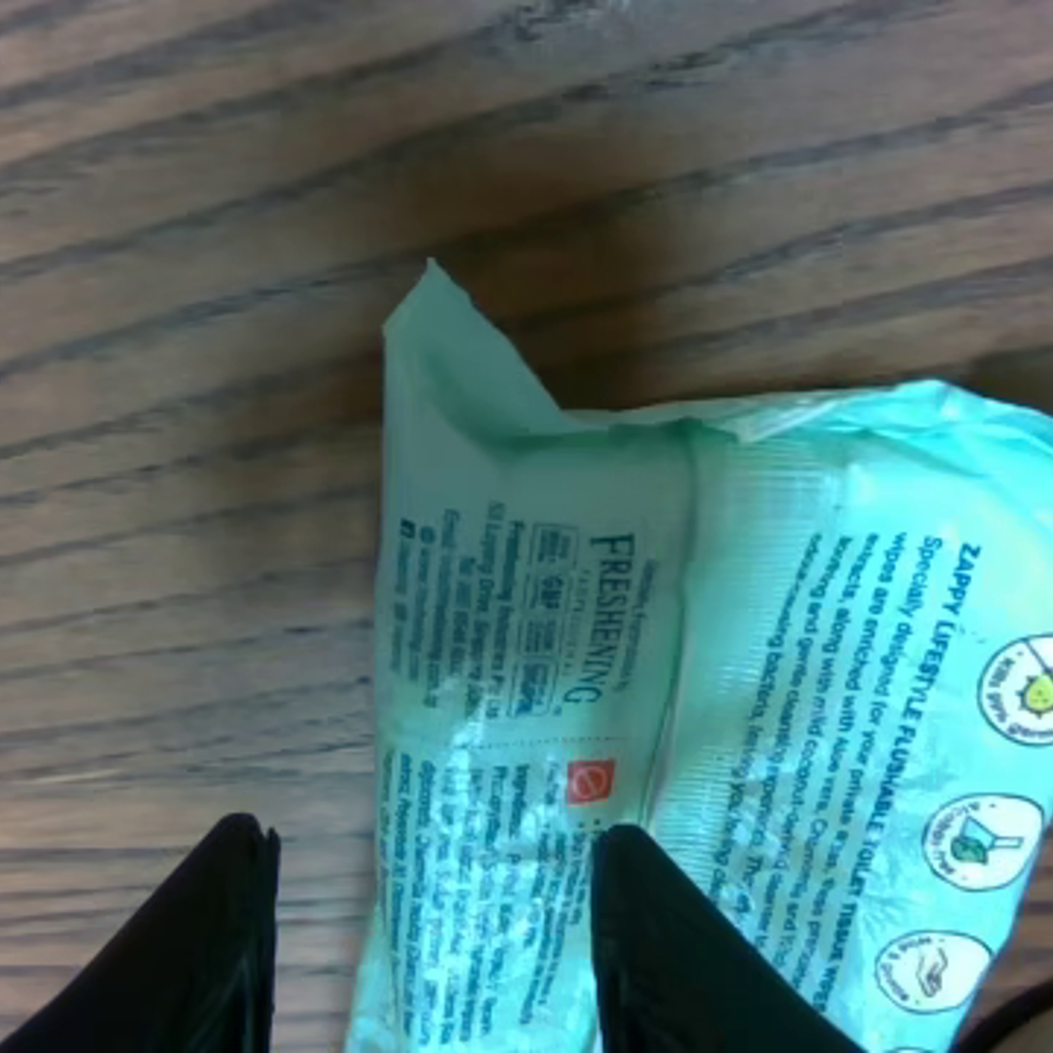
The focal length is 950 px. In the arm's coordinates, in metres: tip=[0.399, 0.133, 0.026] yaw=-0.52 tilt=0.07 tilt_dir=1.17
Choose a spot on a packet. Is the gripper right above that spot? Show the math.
Packet: at (756, 609)
Spot straight below the gripper: (459, 844)
Offset right in the picture ≈ 0.029 m
Offset up in the picture ≈ 0.027 m
Picture right, in the arm's axes = (cos(yaw), sin(yaw)) = (cos(-0.52), sin(-0.52)) = (0.868, -0.497)
Picture up, in the arm's axes = (-sin(yaw), cos(yaw)) = (0.497, 0.868)
Move = offset right × picture right + offset up × picture up = 0.029 × (0.868, -0.497) + 0.027 × (0.497, 0.868) = (0.039, 0.009) m
Goal = tip + move = (0.399, 0.133) + (0.039, 0.009) = (0.438, 0.142) m
Distance to move = √(0.039² + 0.009²) = 0.040 m
Lined up (within 0.02 m)? 0.040 ≥ 0.02, so no
